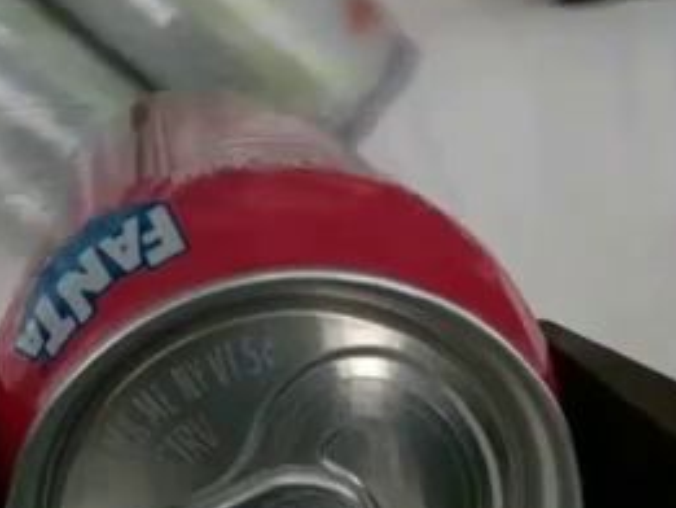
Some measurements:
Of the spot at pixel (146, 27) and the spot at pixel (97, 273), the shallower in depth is the spot at pixel (97, 273).
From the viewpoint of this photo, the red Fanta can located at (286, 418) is 7.5 cm away.
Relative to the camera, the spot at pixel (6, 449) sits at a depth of 7.7 cm.
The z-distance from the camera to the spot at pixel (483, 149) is 29.2 cm.
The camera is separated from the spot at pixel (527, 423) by 7.9 cm.
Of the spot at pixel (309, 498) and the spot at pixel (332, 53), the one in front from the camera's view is the spot at pixel (309, 498).
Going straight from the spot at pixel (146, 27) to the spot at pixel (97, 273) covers 13.6 cm.
